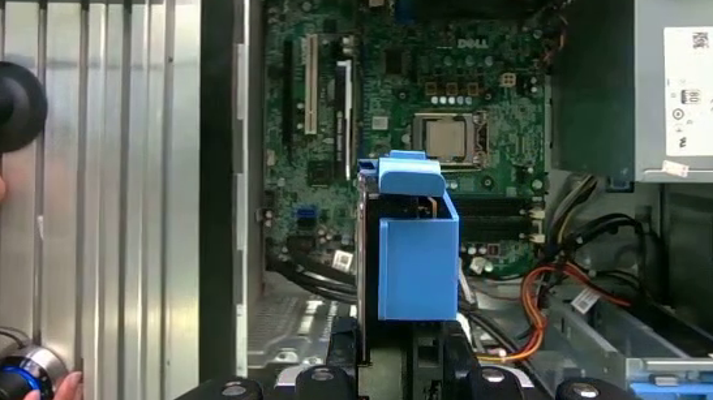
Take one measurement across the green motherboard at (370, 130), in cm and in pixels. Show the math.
True size ≈ 24.1 cm
Edges: (266, 130), (544, 130)
Size in the image = 544 - 266 = 278 px
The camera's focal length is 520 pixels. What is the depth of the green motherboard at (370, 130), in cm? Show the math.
Depth = focal length × true size / size in the image = 520 × 24.1 / 278 = 45.1 cm
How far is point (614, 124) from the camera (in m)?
0.335
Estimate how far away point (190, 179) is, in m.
0.467
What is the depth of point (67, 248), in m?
0.468
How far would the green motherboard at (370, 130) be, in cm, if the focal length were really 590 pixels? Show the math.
Depth = focal length × true size / size in the image = 590 × 24.1 / 278 = 51.1 cm
